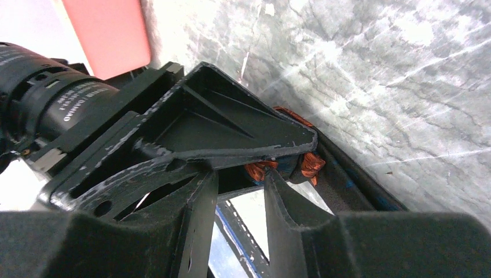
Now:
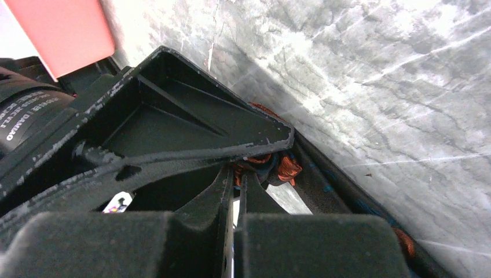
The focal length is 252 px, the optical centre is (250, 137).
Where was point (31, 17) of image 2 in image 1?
[86, 27]
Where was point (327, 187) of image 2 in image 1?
[349, 184]
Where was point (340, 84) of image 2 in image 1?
[366, 87]
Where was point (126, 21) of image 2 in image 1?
[166, 33]
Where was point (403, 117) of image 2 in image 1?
[424, 115]
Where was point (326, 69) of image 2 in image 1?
[354, 73]
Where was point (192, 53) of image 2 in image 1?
[227, 62]
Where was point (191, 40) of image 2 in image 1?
[227, 49]
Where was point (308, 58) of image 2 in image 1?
[337, 64]
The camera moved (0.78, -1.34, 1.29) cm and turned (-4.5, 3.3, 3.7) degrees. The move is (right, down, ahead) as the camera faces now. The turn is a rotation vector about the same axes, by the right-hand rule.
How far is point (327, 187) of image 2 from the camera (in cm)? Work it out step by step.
Match in image 1: (349, 184)
Lens distortion: small
Without the rotation = (349, 184) rotated by (4.5, -3.3, -3.7) degrees = (334, 157)
Shift in y = 157 − 187 = -30 px
Pixels from centre = 157 − 137 = 20 px
Depth = (focal length × move down − pixels from centre × move ahead) ÷ shift = (252 × (-1.34) − 20 × 1.29) ÷ (-30) = (-337.68 − 25.8) ÷ (-30) = -363.48 ÷ (-30) = 12.1 cm
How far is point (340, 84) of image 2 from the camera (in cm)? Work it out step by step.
Match in image 1: (366, 87)
Lens distortion: small
Without the rotation = (366, 87) rotated by (4.5, -3.3, -3.7) degrees = (347, 61)
Shift in y = 61 − 84 = -23 px
Pixels from centre = 61 − 137 = -76 px
Depth = (focal length × move down − pixels from centre × move ahead) ÷ shift = (252 × (-1.34) − (-76) × 1.29) ÷ (-23) = (-337.68 − (-98.04)) ÷ (-23) = -239.64 ÷ (-23) = 10.4 cm
